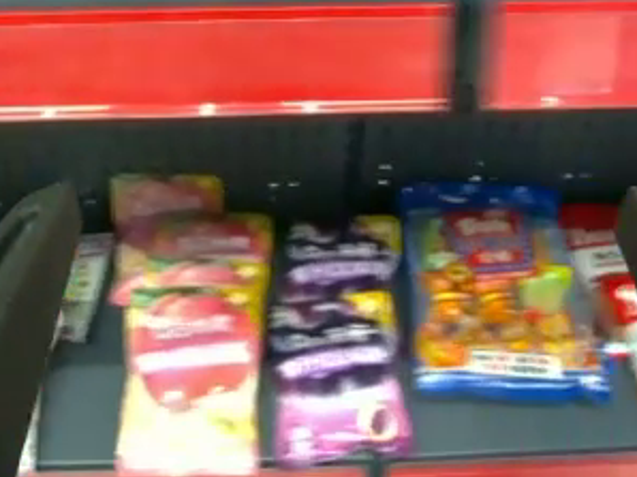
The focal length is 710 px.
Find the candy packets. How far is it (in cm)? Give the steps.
Pixel: (323, 347)
Edges: (268, 345), (399, 337)
Apparent size = sqrt((399 - 268)^2 + (345 - 337)^2) = 131 px
Physical size: about 11.6 cm
Distance from the camera = focal length * physical size / apparent size = 710 * 11.6 / 131 = 62.9 cm
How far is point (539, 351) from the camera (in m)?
0.602
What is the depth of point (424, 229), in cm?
68.2
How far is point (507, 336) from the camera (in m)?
0.610
